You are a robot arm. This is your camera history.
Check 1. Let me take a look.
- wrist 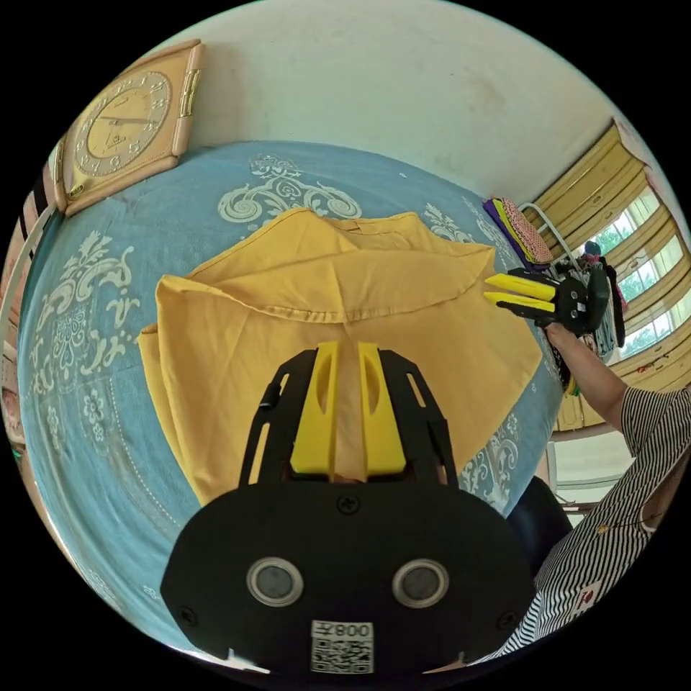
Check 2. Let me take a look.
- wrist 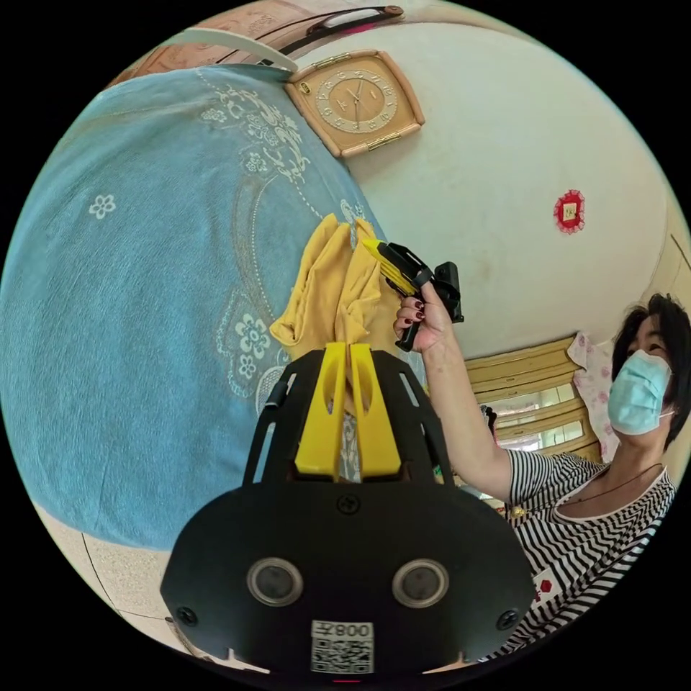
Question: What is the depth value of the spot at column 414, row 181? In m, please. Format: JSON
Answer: {"estimate_m": 0.672}

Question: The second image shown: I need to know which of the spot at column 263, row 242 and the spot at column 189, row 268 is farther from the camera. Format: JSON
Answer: {"estimate": "spot at column 263, row 242"}

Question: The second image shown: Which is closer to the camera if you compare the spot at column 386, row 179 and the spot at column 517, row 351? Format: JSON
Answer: {"estimate": "spot at column 386, row 179"}

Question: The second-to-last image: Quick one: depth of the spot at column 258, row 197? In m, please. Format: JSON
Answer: {"estimate_m": 0.273}

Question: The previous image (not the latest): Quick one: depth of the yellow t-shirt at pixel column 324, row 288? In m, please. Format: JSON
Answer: {"estimate_m": 0.221}

